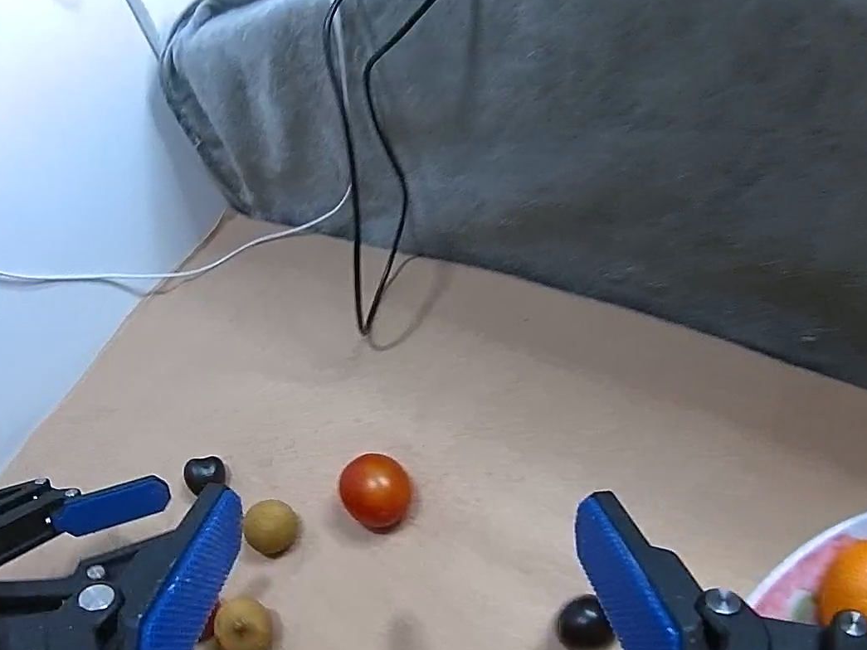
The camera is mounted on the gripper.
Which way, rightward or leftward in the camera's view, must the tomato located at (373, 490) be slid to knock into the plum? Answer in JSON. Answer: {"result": "rightward"}
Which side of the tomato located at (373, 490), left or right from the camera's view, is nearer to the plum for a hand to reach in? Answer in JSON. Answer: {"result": "right"}
